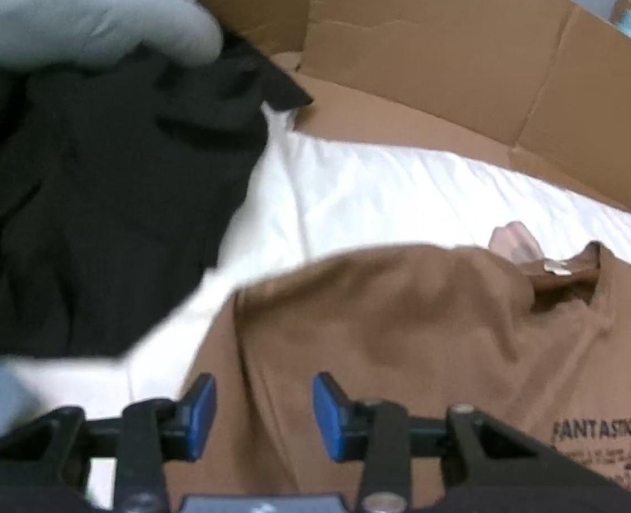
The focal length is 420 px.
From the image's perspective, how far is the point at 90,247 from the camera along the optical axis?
230 millimetres

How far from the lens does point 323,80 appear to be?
0.509 meters

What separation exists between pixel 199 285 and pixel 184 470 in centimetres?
12.1

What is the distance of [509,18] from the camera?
0.377 meters

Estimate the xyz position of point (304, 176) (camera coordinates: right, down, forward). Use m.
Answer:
(-0.009, -0.068, 0.347)

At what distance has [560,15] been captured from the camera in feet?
1.146

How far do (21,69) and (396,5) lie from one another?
1.281 feet

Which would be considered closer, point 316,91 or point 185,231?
point 185,231

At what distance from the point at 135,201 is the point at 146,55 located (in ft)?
0.371

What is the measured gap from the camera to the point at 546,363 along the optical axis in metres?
0.279

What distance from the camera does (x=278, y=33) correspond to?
0.479 meters

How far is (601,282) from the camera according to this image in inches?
12.88

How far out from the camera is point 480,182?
0.398 m

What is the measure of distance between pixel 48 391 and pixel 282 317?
0.506 ft

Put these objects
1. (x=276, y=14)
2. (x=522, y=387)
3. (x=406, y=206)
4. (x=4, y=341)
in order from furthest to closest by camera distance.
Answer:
(x=276, y=14) → (x=406, y=206) → (x=522, y=387) → (x=4, y=341)

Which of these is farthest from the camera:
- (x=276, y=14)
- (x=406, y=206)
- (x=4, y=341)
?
(x=276, y=14)

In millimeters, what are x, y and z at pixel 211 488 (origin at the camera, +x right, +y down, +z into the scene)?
(-51, 119, 184)

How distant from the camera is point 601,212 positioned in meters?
0.424

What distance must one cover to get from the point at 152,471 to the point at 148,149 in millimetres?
226

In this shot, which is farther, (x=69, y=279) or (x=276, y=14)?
(x=276, y=14)

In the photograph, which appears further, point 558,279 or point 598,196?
point 598,196

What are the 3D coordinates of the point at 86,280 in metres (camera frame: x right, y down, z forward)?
(-0.139, 0.013, 0.225)

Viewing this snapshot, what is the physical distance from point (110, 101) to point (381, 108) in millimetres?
343
